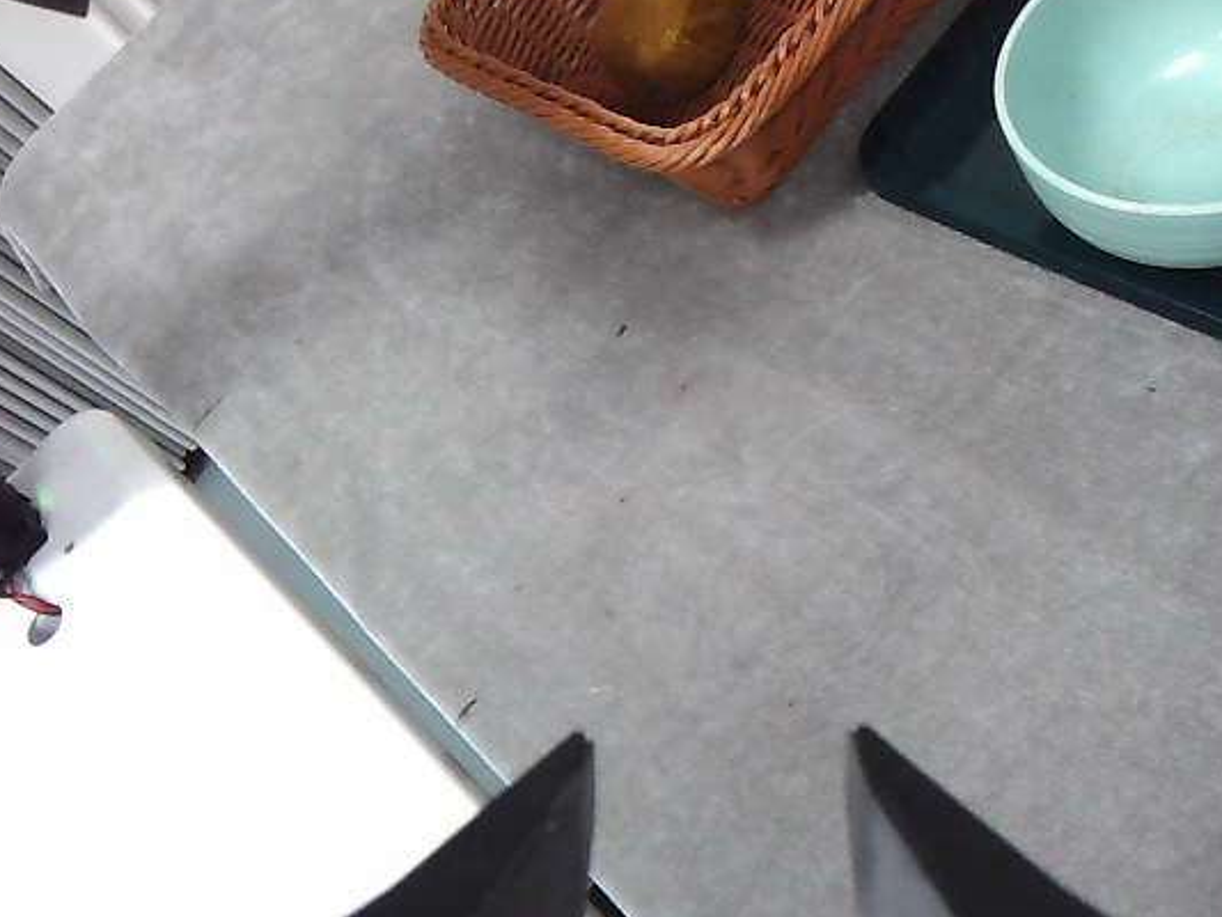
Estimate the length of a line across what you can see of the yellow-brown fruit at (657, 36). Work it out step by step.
Actual span ≈ 5.9 cm
Edges: (592, 36), (737, 36)
Apparent span = 737 − 592 = 145 px
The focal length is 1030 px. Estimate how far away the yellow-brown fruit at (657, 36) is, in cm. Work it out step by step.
Distance = focal length × actual span / apparent span = 1030 × 5.9 / 145 = 41.9 cm
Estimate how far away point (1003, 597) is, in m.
0.309
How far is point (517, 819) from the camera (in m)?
0.098
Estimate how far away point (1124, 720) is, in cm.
28.2
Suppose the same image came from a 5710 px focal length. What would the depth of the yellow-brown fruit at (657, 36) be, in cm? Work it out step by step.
Distance = focal length × actual span / apparent span = 5710 × 5.9 / 145 = 232.3 cm
